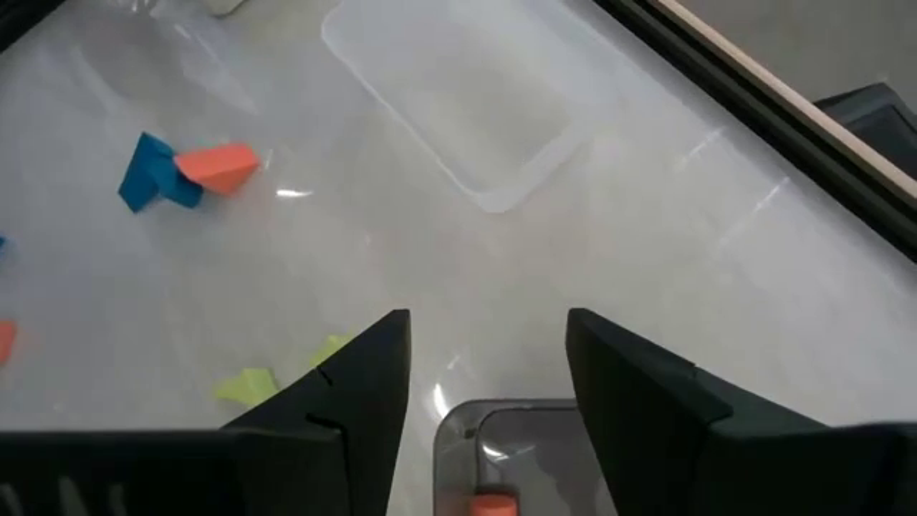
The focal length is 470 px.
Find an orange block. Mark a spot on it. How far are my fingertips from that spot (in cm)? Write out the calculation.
Where the fingertips would meet: pixel (500, 336), depth: about 10.9 cm
Orange block: pixel (218, 166), depth: about 36.4 cm
Ahead = object depth - fingertip depth = 36.4 - 10.9 = 25.5 cm
Right of the fingertips: about -19.6 cm
Down from the fingertips: about -8.9 cm
Total distance = sqrt(ahead^2 + right^2 + down^2) = sqrt(25.5^2 + (-19.6)^2 + (-8.9)^2) = 33.4 cm
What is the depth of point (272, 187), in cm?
38.2
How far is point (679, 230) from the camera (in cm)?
31.6
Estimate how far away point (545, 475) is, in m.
0.30
